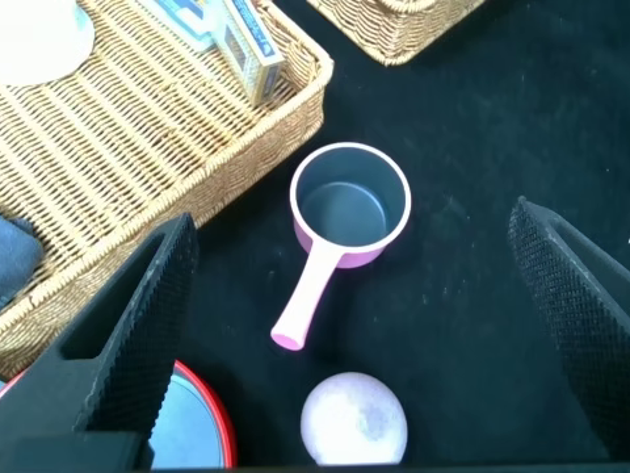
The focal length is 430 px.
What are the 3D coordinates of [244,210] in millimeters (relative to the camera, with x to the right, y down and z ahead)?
(-57, -21, 349)

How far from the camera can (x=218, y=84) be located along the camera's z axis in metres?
0.381

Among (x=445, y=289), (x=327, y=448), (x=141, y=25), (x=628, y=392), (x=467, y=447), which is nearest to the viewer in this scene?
(x=628, y=392)

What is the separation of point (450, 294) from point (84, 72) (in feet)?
1.204

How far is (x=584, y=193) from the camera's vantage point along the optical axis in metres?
0.379

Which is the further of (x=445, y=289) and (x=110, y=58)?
(x=110, y=58)

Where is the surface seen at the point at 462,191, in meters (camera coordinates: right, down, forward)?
(0.129, -0.039, 0.368)

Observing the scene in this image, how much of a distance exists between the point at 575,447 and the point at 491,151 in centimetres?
24.5

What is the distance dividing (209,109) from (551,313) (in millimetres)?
335

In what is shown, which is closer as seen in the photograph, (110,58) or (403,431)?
(403,431)

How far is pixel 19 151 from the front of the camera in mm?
343

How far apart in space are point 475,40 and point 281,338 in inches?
14.60

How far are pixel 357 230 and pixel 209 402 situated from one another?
0.172 metres

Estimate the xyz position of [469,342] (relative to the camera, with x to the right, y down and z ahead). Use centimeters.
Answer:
(11.7, 8.0, 31.8)

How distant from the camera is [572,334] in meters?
0.091

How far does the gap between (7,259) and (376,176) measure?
27.0 centimetres

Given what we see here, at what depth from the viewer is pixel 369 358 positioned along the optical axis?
309mm

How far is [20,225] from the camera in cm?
31.6

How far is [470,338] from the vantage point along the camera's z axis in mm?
319

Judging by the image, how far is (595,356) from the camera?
0.084 meters

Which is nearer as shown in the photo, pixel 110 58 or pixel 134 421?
pixel 134 421

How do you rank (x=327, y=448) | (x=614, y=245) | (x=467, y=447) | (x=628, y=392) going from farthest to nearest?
(x=614, y=245) > (x=467, y=447) > (x=327, y=448) > (x=628, y=392)

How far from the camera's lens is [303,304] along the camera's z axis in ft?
0.862
